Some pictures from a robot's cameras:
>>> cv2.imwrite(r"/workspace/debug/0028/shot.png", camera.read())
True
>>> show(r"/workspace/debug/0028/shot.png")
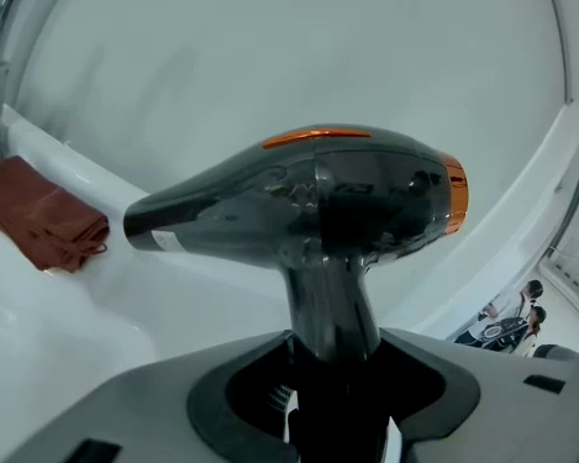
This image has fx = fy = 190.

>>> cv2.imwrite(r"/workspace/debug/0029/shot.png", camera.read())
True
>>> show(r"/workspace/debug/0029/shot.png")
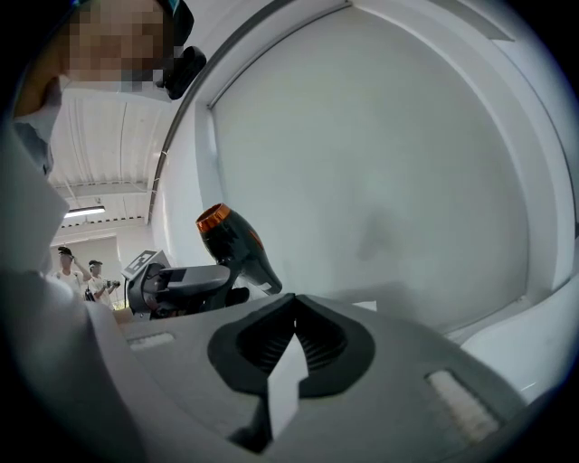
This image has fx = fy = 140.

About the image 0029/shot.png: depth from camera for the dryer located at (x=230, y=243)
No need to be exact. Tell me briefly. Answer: Roughly 180 mm from the viewpoint.
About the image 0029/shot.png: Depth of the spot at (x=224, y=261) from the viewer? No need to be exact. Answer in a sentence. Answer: The spot at (x=224, y=261) sits about 183 mm away.
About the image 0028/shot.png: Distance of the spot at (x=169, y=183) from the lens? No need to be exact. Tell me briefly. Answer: Depth: 342 mm.
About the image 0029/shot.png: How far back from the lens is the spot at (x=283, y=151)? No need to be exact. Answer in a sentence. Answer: I'd estimate 625 mm.
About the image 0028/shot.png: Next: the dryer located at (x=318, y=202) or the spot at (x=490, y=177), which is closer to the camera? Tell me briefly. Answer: The dryer located at (x=318, y=202), it seems.
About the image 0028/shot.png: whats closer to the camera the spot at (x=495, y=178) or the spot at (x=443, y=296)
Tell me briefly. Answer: The spot at (x=495, y=178).
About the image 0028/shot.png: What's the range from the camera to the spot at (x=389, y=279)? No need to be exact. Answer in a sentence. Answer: It's roughly 689 mm from the lens.
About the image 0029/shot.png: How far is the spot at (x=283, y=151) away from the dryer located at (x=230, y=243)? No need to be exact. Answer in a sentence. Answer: The distance is about 604 mm.
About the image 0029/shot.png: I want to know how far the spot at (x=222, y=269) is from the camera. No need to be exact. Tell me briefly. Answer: Approximately 148 mm.
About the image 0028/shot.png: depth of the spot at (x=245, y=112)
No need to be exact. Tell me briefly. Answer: Close to 303 mm.
